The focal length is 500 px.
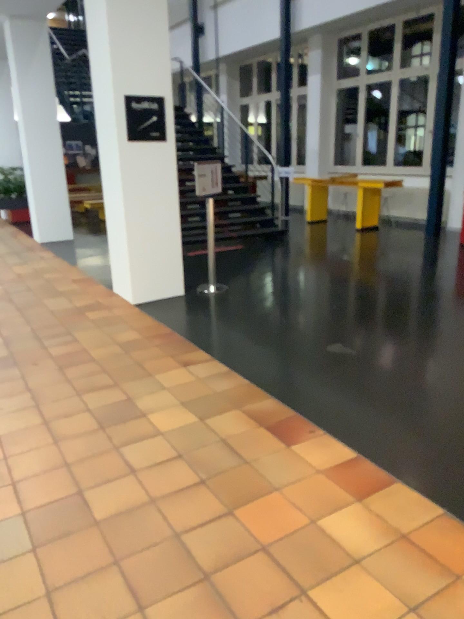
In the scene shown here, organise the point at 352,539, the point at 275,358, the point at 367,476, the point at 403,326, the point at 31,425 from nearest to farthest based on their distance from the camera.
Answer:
the point at 352,539 → the point at 367,476 → the point at 31,425 → the point at 275,358 → the point at 403,326

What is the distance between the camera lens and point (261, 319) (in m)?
4.59

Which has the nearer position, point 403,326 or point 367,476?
point 367,476

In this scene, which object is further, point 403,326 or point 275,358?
point 403,326

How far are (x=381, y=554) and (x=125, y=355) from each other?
2.45 metres

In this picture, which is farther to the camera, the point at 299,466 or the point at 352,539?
the point at 299,466

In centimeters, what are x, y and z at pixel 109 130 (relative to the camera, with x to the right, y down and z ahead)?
(-118, -166, 488)

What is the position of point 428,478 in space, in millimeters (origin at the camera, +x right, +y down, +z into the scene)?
(898, 803, 2301)

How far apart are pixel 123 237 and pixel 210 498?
3290mm

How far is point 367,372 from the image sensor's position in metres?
3.44

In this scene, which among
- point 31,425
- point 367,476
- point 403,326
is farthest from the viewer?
point 403,326

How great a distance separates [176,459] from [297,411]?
808 millimetres

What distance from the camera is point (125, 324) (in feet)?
14.9

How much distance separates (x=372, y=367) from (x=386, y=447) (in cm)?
101

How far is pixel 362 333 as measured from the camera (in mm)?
4156

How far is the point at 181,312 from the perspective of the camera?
494 cm

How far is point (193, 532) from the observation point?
2.03 meters

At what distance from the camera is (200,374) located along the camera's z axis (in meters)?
3.49

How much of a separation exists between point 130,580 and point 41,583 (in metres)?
0.32

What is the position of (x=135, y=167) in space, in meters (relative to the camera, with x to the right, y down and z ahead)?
(-0.93, -1.32, 4.90)

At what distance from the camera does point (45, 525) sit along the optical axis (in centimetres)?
210

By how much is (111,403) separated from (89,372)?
0.54m

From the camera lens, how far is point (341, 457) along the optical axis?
251cm
